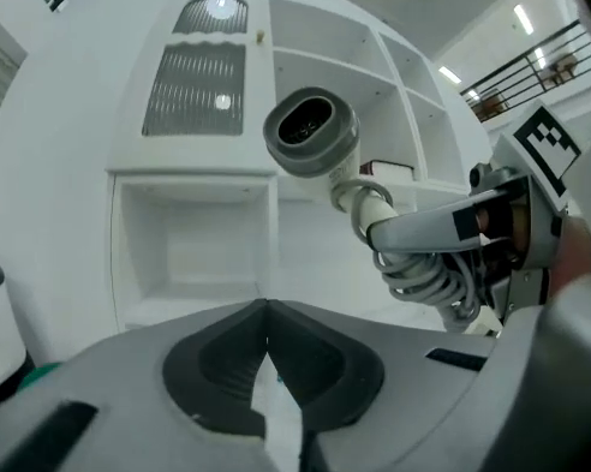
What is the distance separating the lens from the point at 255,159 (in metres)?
0.266

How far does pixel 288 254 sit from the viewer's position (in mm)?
552

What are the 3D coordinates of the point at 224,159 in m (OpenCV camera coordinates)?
(-0.109, -0.119, 0.248)

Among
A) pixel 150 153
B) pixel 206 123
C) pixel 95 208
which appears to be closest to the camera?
pixel 150 153

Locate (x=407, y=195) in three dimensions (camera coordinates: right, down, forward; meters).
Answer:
(0.348, -0.116, 0.518)

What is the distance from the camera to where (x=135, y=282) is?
0.839ft

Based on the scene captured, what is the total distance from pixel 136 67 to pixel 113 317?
0.486 meters

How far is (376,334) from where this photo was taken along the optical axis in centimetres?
7.3

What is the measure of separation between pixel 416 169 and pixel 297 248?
40.2 centimetres

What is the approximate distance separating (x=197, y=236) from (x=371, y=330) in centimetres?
47.1

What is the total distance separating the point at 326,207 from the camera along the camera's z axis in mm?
592

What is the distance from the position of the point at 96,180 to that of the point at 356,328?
0.611m

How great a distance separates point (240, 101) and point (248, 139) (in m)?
0.085

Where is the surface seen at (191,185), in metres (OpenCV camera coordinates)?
(-0.165, -0.079, 0.252)

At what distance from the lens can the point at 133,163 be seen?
7.82 inches

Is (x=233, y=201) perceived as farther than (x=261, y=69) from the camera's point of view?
Yes

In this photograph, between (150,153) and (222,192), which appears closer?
(150,153)

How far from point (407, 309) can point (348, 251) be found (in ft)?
1.365

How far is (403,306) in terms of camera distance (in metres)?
0.719

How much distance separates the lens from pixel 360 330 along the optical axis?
0.251ft

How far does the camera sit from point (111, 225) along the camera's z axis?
20.5 cm

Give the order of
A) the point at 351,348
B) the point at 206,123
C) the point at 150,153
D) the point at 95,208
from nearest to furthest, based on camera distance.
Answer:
1. the point at 351,348
2. the point at 150,153
3. the point at 206,123
4. the point at 95,208
